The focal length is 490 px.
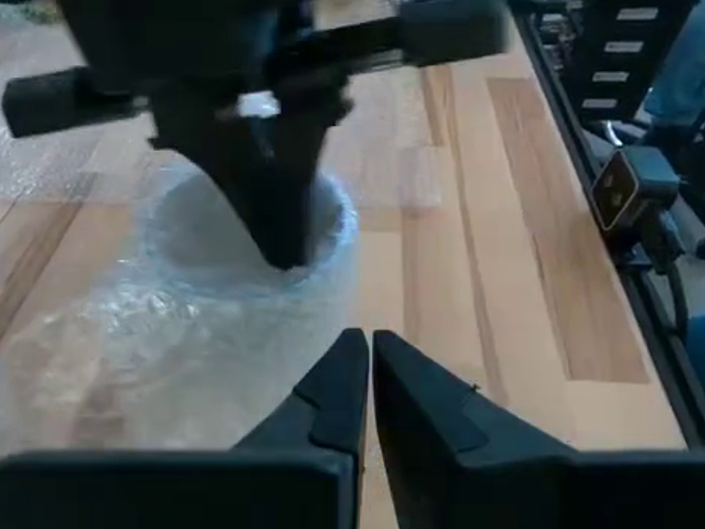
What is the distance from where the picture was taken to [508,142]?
1.410 feet

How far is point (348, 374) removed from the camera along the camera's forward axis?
80 millimetres

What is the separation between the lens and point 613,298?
1.048ft

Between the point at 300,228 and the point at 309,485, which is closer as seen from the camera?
the point at 309,485

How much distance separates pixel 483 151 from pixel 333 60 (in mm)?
269

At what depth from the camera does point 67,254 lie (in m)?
0.340

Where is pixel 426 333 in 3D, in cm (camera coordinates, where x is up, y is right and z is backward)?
(-4.2, 4.4, -30.0)

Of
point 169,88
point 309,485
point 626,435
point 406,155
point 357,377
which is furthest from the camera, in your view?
point 406,155

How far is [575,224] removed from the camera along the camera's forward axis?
14.29 inches

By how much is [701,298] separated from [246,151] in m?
1.454

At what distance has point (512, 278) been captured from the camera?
0.329 meters

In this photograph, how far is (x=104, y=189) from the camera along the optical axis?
38.7cm

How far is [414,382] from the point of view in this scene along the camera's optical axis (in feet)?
0.256

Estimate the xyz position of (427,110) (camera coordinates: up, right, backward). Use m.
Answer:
(0.143, 0.069, -0.463)

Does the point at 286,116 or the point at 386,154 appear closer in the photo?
the point at 286,116

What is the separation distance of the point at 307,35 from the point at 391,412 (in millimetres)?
147

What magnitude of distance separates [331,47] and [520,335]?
203 millimetres
